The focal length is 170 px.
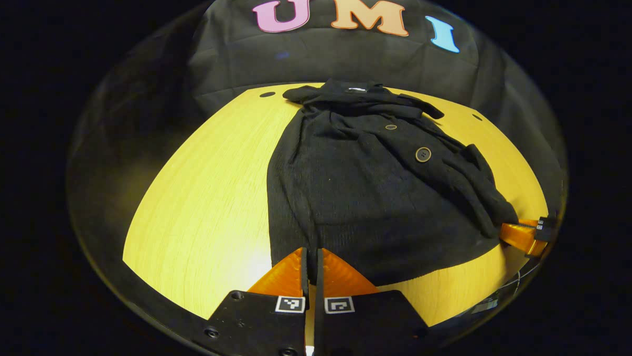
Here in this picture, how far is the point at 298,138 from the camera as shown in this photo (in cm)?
23.3

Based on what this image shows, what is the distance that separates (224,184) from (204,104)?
0.832 metres

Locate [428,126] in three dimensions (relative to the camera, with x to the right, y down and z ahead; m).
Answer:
(0.207, -0.108, 0.242)

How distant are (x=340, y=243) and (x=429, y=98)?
0.624 meters

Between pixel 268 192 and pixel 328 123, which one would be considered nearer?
pixel 268 192

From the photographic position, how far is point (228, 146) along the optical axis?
25.5 centimetres

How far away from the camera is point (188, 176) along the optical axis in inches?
8.24

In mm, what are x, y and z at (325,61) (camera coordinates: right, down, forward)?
(41, -578, 559)

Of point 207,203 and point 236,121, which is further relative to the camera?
point 236,121

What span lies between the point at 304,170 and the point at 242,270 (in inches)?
5.52

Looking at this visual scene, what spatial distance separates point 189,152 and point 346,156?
0.296 m

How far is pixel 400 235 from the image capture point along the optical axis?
125 mm

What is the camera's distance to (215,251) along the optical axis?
129mm

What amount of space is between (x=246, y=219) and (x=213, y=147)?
0.618 ft

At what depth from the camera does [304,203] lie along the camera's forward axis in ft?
0.523

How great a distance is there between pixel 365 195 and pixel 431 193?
0.265ft

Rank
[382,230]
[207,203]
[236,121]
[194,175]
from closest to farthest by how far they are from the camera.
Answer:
[382,230]
[207,203]
[194,175]
[236,121]

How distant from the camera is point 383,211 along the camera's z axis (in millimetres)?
146

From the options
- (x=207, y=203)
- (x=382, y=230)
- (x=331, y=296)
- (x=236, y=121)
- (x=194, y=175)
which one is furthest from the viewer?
(x=236, y=121)

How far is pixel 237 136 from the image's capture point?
0.276 meters

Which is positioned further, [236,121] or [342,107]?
[236,121]

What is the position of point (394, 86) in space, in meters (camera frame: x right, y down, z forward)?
(0.346, -0.461, 0.576)

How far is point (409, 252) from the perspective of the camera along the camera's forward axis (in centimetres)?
11.5
